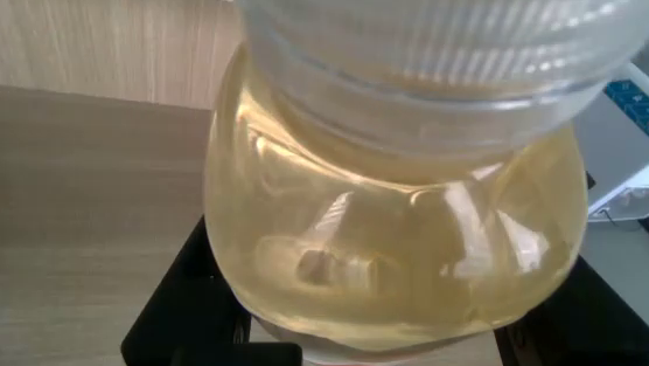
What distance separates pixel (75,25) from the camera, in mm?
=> 391
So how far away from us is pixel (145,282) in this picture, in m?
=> 0.360
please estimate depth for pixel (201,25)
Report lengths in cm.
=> 41.3
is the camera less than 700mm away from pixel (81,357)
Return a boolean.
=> True
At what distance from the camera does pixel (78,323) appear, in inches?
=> 12.6
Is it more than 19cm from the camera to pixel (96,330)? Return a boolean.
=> True
